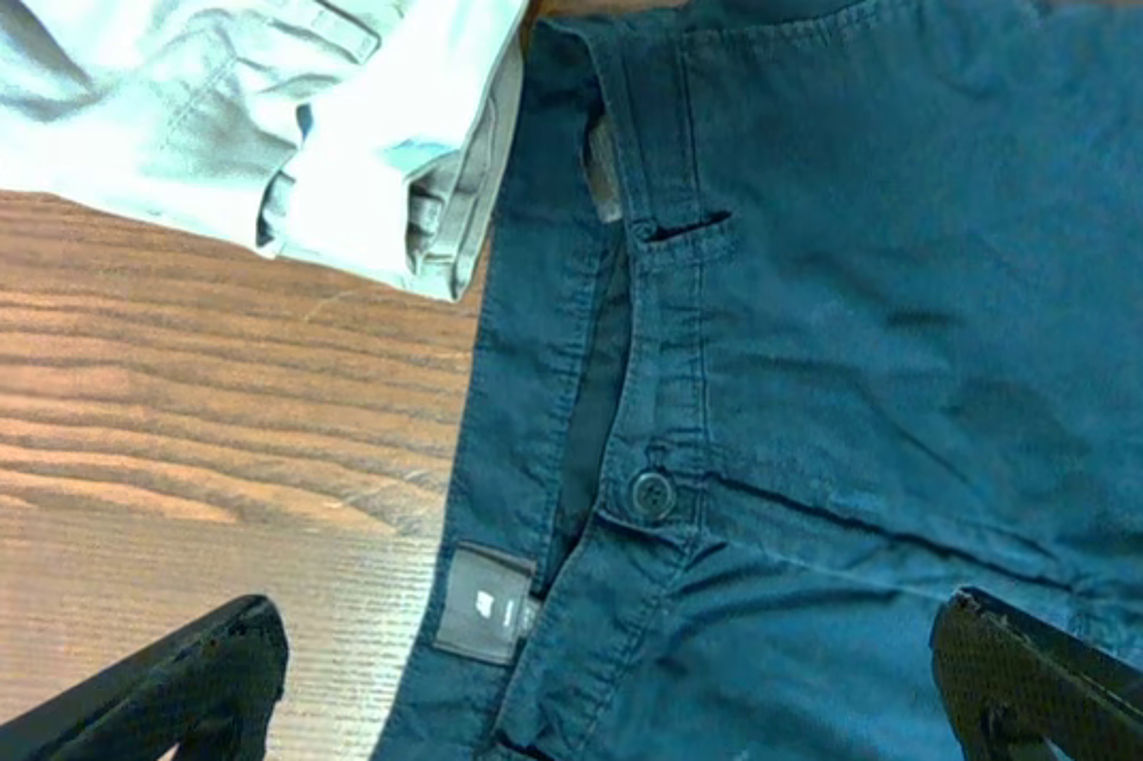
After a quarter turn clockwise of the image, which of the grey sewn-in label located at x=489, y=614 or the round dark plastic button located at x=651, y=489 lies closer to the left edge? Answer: The grey sewn-in label.
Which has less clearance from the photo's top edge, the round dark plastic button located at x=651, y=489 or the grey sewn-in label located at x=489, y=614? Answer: The round dark plastic button.
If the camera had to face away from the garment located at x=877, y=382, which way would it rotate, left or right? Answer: Left.
